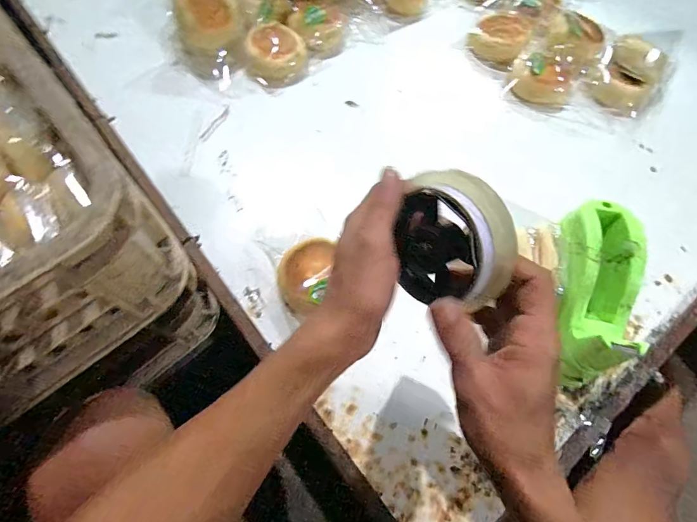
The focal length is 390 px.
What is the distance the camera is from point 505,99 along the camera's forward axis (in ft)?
2.06

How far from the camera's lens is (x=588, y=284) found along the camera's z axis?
41.8cm

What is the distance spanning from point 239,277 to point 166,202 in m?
0.14

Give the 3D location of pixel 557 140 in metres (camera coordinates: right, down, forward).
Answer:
(0.336, -0.193, 0.618)

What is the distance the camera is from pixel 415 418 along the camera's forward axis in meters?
0.44

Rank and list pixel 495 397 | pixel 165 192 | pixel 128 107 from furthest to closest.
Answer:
pixel 128 107, pixel 165 192, pixel 495 397

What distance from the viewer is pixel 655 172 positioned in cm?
59.3

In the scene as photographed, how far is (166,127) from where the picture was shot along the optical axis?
22.30 inches

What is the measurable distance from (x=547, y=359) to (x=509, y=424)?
0.04 metres

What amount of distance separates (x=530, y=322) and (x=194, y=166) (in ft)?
1.59

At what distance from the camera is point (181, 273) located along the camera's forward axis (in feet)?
1.16

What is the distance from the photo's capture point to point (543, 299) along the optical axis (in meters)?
0.23

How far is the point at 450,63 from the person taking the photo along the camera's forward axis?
65.1cm

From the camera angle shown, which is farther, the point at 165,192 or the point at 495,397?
the point at 165,192

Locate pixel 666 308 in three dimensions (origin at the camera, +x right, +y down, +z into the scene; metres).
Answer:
(0.417, 0.063, 0.504)

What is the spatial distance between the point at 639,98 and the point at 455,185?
0.57m

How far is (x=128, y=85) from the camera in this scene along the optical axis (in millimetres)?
599

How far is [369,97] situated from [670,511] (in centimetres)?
67.4

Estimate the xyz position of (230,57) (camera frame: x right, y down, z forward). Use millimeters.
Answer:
(-178, -308, 584)

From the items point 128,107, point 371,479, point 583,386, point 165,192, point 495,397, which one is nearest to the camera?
point 495,397

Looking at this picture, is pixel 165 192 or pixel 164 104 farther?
pixel 164 104

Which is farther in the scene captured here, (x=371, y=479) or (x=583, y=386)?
(x=583, y=386)

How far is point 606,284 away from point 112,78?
756 mm
